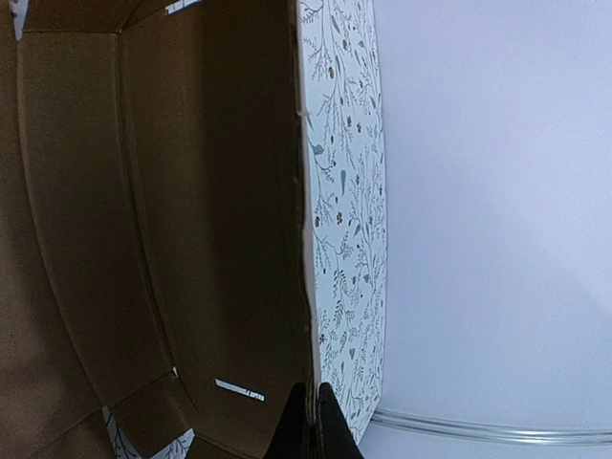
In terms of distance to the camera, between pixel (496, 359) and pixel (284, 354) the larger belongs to pixel (496, 359).
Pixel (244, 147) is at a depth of 10.4 cm.
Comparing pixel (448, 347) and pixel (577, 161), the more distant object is pixel (448, 347).
